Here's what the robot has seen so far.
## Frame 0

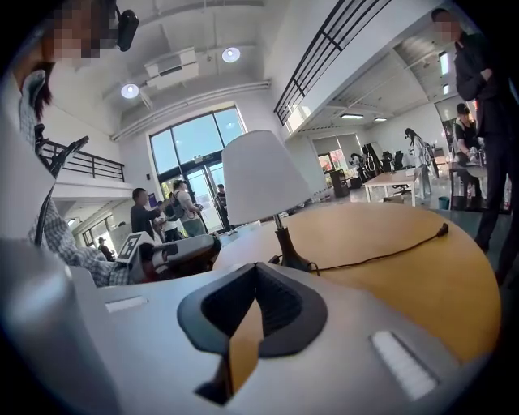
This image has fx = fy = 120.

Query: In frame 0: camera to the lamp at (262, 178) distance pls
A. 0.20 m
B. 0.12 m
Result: A
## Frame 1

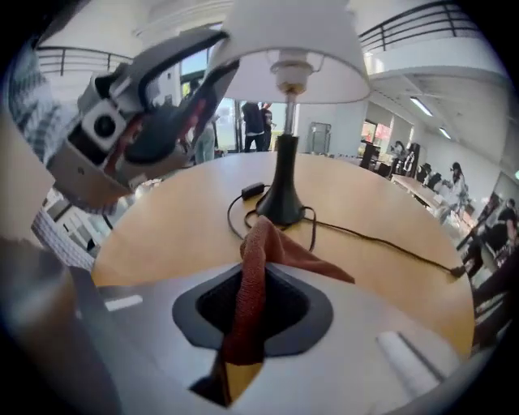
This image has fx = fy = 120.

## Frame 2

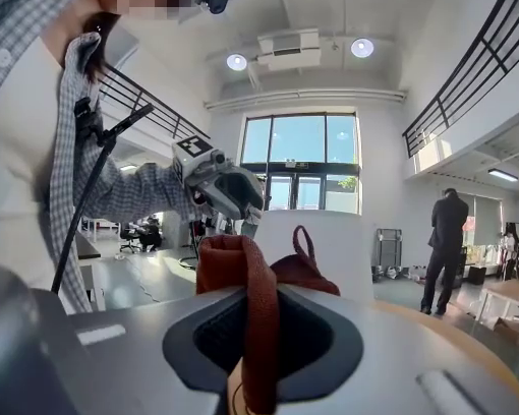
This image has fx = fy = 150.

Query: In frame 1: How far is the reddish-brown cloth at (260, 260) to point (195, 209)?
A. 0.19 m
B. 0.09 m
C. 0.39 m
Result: A
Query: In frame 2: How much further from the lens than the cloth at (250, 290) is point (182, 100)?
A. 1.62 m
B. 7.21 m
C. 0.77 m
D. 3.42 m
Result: D
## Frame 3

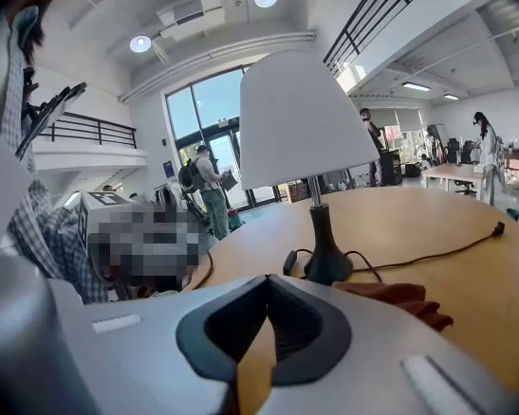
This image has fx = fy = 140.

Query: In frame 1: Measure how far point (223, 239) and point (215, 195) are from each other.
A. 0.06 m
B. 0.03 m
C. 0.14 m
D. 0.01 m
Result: C
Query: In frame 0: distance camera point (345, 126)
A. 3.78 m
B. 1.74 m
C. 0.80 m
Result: A
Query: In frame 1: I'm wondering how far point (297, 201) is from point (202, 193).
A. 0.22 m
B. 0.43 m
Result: A
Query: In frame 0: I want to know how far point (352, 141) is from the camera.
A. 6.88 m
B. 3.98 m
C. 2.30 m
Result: B
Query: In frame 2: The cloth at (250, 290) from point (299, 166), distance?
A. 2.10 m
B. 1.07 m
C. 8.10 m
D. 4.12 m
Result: D
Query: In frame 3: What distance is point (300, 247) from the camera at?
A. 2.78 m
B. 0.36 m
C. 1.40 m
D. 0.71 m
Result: B
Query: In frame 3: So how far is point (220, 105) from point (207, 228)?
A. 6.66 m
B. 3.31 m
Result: B
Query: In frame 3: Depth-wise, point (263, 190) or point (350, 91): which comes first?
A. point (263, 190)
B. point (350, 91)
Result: B
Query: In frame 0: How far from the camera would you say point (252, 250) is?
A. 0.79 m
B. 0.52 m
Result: B
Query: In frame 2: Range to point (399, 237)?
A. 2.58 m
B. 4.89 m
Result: A
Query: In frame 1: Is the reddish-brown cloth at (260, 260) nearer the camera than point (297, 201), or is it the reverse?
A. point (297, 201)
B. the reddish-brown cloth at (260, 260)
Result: B
